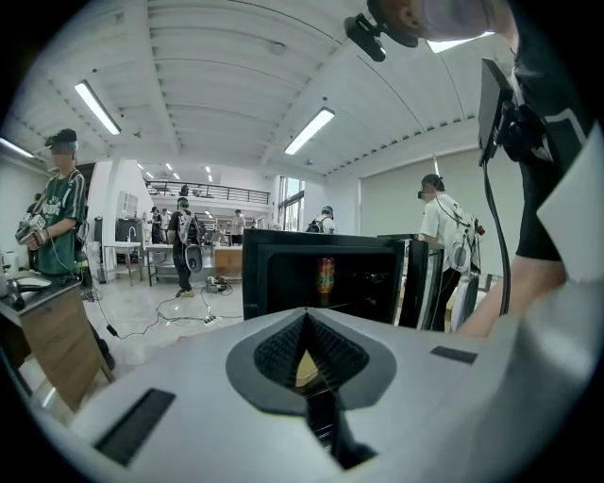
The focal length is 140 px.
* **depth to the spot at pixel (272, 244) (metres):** 0.191
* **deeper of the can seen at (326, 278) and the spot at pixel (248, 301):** can seen at (326, 278)
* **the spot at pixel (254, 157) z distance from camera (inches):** 114.2
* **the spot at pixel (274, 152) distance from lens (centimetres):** 274.4
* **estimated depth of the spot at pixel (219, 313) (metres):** 1.594
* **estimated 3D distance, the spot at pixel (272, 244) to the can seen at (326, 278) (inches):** 10.5
